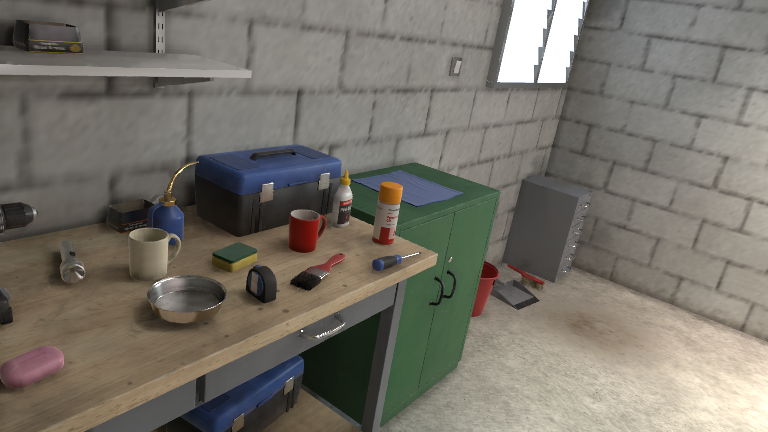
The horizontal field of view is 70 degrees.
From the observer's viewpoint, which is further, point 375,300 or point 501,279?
point 501,279

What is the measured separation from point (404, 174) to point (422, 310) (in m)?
0.584

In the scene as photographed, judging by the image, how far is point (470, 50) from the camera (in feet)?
8.608

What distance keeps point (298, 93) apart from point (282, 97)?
0.080m

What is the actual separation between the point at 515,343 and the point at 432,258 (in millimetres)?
1562

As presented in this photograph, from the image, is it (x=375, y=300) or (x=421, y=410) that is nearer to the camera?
(x=375, y=300)

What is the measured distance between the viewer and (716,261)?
346.5cm

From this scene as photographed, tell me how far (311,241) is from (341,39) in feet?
2.741

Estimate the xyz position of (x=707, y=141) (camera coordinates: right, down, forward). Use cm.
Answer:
(200.0, -46.1, 337.5)

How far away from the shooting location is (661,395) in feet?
8.734

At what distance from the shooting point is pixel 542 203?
12.002 feet

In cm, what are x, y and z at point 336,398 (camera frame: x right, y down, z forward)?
(-18.0, 69.2, 207.0)

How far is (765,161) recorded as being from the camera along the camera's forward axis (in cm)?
321.5

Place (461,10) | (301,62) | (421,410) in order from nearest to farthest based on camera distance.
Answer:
(301,62)
(421,410)
(461,10)

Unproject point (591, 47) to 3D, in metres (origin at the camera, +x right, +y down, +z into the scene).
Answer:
(1.400, -1.137, 3.683)

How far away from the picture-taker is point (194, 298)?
1.131 metres

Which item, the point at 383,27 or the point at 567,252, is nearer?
the point at 383,27

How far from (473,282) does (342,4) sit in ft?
4.173

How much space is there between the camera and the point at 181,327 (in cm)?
104.9

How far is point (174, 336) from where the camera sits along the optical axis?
3.344ft

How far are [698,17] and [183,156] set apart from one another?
3177mm

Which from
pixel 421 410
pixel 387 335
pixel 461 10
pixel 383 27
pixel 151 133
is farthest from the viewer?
pixel 461 10

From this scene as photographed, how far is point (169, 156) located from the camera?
1528mm
